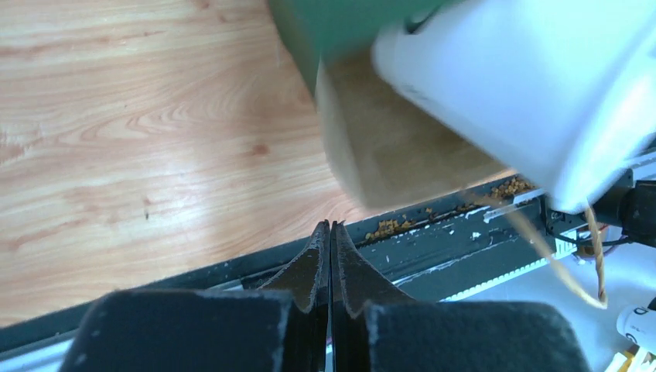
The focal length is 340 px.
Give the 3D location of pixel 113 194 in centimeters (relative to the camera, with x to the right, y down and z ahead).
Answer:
(-22.7, 0.5, 34.1)

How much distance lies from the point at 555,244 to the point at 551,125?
1.774ft

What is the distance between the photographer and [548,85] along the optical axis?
0.108 metres

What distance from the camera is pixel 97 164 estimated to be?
0.333 m

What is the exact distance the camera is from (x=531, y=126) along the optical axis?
0.370 feet

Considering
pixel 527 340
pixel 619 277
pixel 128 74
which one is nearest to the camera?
pixel 527 340

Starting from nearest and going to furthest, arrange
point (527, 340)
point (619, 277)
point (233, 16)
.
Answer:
point (527, 340) → point (233, 16) → point (619, 277)

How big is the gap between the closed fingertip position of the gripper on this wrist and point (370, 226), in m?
0.304

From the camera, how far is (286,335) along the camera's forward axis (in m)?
0.033

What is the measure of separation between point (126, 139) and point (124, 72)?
0.066 meters

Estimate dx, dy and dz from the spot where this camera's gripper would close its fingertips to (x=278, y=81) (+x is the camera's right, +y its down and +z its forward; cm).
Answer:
(-6.1, -13.8, 22.6)

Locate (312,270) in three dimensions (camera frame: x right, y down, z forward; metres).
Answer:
(-0.006, 0.022, 0.091)

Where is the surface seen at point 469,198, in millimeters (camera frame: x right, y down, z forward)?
(198, 14, 489)

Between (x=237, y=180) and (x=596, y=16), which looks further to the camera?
(x=237, y=180)

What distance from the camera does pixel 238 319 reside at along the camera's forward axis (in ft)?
0.106

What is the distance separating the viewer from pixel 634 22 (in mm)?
96

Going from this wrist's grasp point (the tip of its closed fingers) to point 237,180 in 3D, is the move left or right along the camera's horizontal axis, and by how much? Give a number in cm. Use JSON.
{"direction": "left", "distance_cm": 10.8}

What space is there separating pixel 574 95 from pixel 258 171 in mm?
324

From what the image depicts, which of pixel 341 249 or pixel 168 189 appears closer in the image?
pixel 341 249

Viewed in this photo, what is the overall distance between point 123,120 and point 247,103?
0.124m

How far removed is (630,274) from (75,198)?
2.898ft

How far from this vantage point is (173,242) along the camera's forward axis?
0.366 meters

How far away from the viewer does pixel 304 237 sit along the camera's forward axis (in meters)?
0.413

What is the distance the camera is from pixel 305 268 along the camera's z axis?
92 millimetres

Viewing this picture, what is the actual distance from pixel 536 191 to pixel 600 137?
0.488m

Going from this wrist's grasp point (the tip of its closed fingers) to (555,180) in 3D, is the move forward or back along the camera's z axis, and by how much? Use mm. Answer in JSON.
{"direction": "back", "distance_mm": 39}
